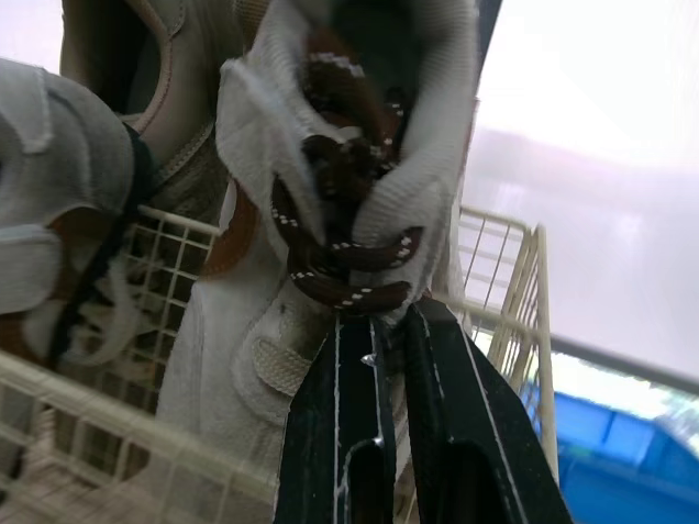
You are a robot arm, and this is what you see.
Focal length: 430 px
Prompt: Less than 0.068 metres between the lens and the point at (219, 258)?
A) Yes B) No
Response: B)

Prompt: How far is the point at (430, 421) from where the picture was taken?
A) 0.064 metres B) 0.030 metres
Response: A)

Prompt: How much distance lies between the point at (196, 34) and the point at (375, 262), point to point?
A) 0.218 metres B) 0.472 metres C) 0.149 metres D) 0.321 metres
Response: C)

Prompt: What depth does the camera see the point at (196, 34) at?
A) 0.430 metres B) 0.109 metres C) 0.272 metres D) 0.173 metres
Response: D)

